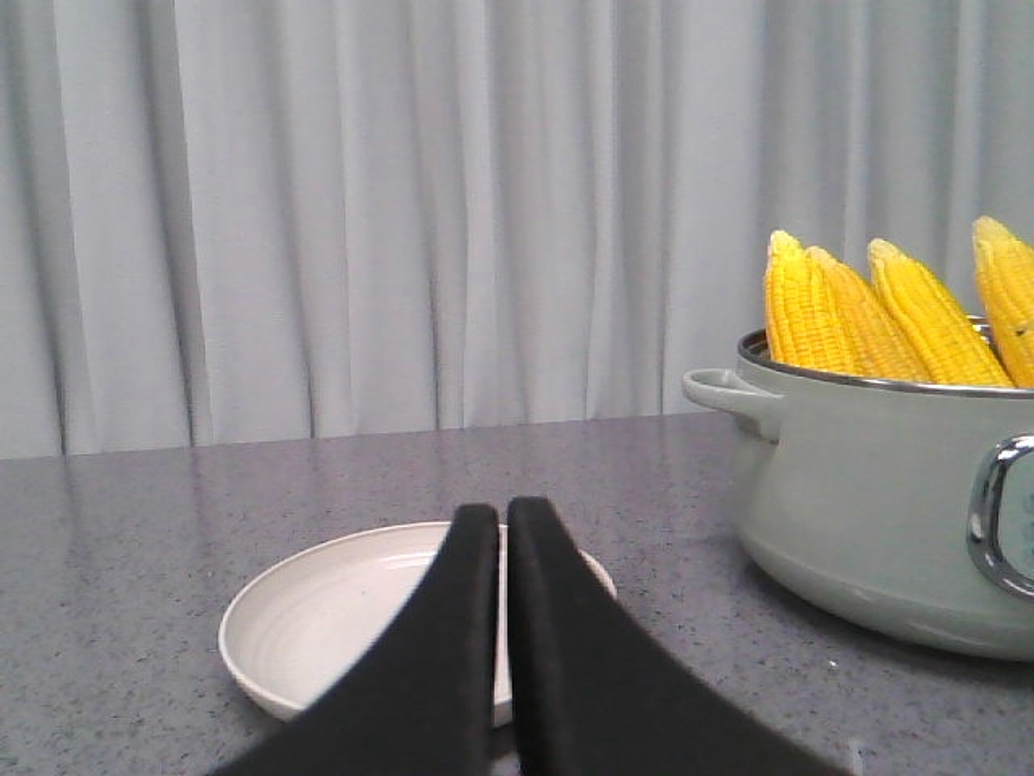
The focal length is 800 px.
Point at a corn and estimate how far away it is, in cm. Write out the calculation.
Location: (957, 356)
Edges: (906, 336), (957, 302)
Size in pixels = √((957 − 906)² + (336 − 302)²) = 61 px
True size ≈ 4.0 cm
Distance = focal length × true size ÷ size in pixels = 800 × 4.0 ÷ 61 = 52.5 cm
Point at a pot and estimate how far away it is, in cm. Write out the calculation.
Location: (884, 492)
Edges: (838, 613), (888, 380)
Size in pixels = √((888 − 838)² + (613 − 380)²) = 238 px
True size ≈ 11.8 cm
Distance = focal length × true size ÷ size in pixels = 800 × 11.8 ÷ 238 = 39.7 cm
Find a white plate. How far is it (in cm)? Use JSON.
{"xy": [307, 618], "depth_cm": 42.8}
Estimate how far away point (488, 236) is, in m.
0.803
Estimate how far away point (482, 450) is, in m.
0.759
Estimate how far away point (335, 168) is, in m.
0.798
